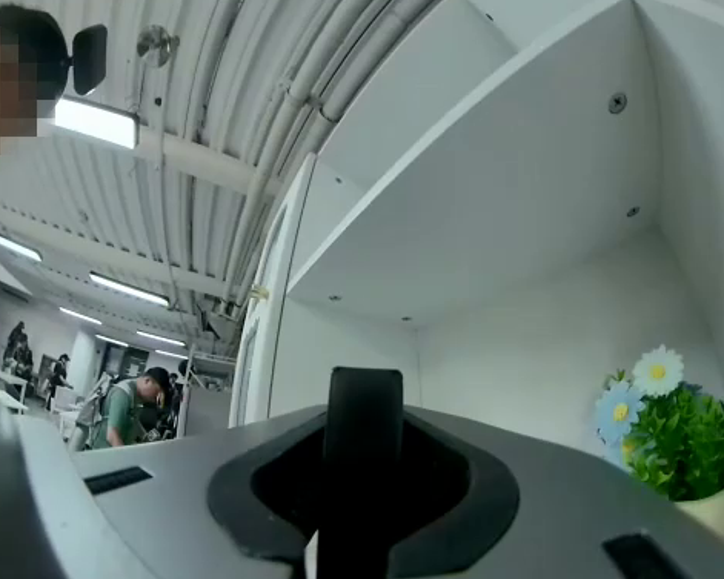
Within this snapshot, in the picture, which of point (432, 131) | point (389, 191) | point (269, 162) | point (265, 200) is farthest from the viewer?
point (265, 200)

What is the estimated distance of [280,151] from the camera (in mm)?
1051

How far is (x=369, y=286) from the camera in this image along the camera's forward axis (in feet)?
0.897

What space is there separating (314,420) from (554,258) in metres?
0.271

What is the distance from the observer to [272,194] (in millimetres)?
1354

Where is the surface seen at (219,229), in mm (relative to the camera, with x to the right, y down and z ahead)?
(-1440, -606, 2110)

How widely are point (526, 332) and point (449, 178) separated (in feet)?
0.717

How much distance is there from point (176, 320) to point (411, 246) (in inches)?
177.97

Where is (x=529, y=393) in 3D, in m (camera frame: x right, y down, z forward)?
(0.197, 0.123, 0.222)

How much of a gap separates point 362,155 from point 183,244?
273.1cm

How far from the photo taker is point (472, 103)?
100 mm

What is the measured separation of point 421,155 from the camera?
0.131m

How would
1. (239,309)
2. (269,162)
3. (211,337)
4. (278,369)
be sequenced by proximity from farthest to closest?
(211,337) → (239,309) → (269,162) → (278,369)

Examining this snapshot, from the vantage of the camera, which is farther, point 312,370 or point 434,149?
point 312,370

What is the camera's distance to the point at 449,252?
0.212 metres

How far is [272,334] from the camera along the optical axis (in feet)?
0.875

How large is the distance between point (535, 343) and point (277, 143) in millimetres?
1246

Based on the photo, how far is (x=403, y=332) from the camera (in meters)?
0.383

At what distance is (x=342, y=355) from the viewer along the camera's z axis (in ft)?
1.002

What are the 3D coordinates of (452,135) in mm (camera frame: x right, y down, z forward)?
(53, -91, 117)

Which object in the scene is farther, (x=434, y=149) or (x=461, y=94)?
(x=461, y=94)

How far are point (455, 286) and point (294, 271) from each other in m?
0.215

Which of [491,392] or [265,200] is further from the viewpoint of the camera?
[265,200]
